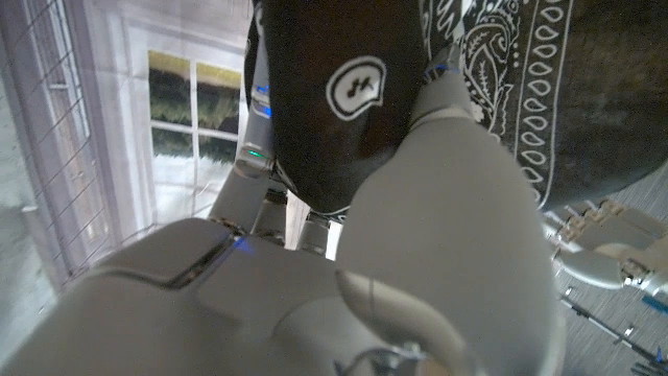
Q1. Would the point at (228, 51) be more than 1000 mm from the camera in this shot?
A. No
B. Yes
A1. A

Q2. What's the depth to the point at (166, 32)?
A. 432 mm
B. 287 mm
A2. A

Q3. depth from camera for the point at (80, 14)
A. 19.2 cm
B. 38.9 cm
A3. B

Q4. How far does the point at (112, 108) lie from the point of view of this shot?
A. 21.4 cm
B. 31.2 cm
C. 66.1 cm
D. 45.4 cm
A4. D

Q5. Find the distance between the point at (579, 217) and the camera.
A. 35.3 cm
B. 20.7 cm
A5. A

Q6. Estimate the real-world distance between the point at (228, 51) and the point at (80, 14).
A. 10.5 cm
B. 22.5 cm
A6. B

